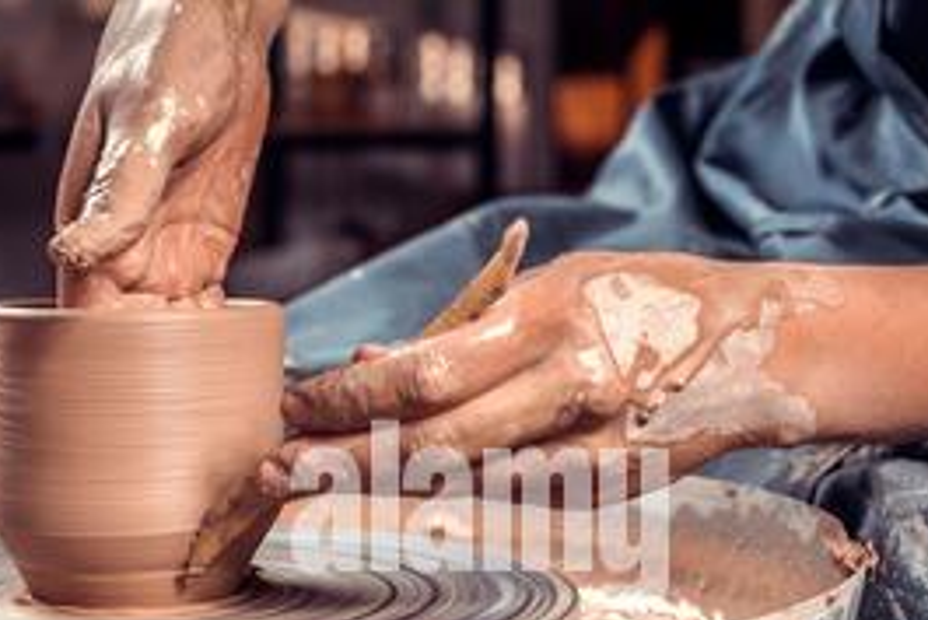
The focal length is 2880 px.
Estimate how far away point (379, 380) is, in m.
0.914
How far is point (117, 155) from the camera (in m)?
1.018
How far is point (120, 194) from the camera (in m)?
1.004
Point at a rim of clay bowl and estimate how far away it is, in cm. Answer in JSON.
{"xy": [124, 313], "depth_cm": 94.8}
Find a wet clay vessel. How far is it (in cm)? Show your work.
Position in the image: (127, 446)
Opposite edges: (43, 600), (197, 310)
Apparent size = √((197 − 43)² + (600 − 310)²) = 328 px
Physical size ≈ 11.0 cm
Depth = focal length × physical size / apparent size = 2880 × 11.0 / 328 = 96.6 cm
